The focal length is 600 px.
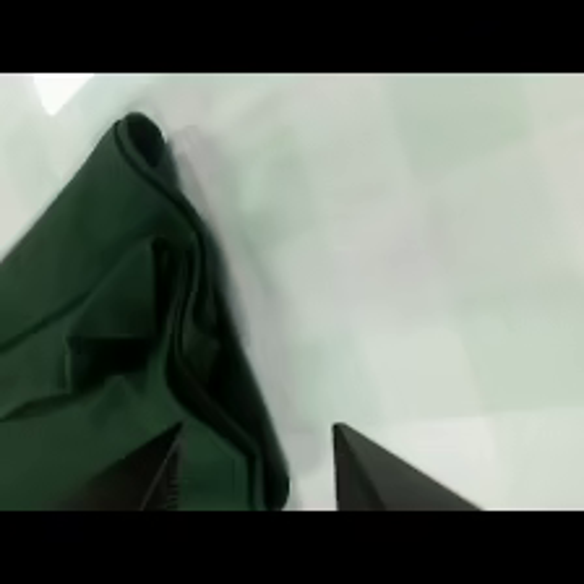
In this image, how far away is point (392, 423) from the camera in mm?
228

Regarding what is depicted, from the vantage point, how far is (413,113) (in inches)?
7.61

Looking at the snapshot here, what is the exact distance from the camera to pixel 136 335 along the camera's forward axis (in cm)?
26.9

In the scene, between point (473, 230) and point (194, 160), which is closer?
point (473, 230)

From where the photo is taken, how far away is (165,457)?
0.164 metres

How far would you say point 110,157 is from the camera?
27.0cm

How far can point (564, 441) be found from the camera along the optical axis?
0.608 ft

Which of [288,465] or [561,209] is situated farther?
[288,465]

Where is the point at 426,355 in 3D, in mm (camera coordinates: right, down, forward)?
(61, 11, 212)

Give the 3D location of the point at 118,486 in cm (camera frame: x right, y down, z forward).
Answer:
(-3.2, 3.8, 14.1)

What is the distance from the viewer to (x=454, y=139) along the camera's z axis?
18.7cm

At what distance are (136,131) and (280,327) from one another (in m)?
0.109

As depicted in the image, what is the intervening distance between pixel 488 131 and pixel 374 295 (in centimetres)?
6.8

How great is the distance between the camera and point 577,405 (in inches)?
7.14

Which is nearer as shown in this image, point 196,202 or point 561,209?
point 561,209

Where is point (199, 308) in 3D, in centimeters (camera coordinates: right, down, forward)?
(-2.4, -0.7, 26.0)

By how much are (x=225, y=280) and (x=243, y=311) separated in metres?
0.017

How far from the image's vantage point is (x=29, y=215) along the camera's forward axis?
1.183 ft

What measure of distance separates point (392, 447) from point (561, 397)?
0.221 feet
